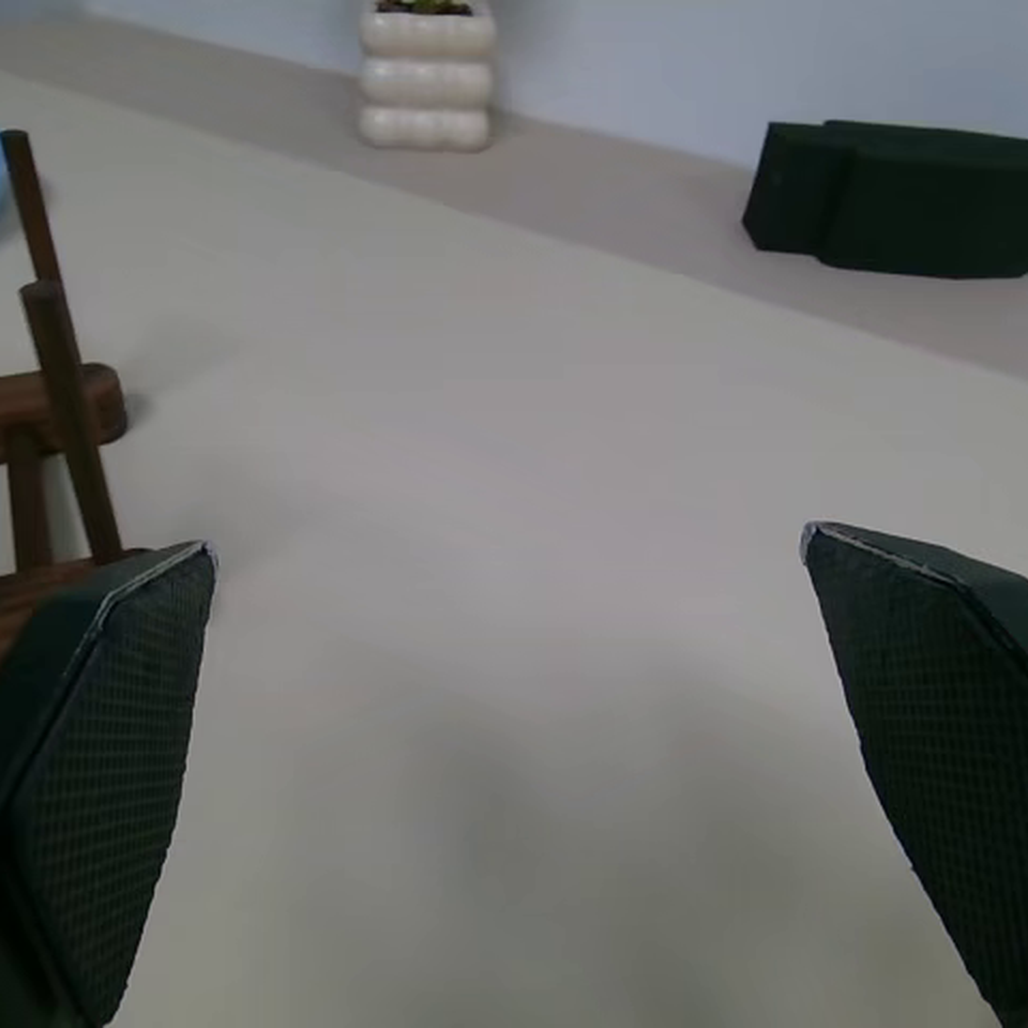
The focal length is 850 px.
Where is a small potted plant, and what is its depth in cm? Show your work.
Pixel: (427, 73)
Edge pixels: (363, 73), (494, 75)
Size in the image = sqrt((494 - 363)**2 + (75 - 73)**2) = 131 px
Physical size ~ 8.4 cm
Depth = focal length * physical size / size in the image = 850 * 8.4 / 131 = 54.5 cm
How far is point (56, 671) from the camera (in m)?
0.066
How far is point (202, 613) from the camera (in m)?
0.098
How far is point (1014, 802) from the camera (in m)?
0.065
